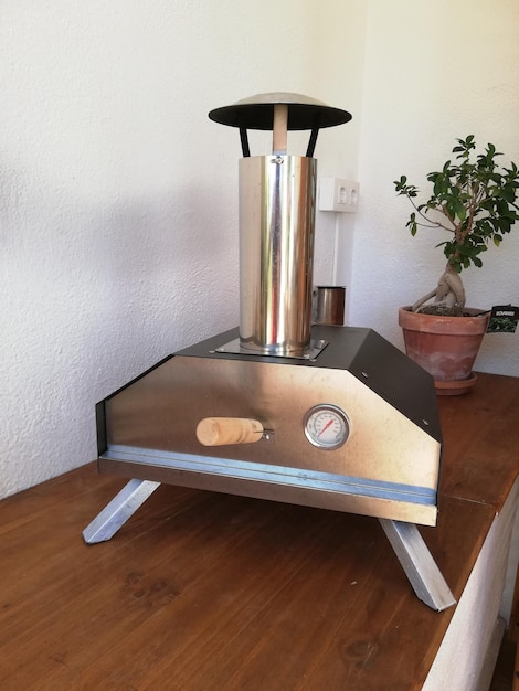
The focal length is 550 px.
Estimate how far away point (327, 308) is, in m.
0.808
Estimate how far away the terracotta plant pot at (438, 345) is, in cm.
117.6
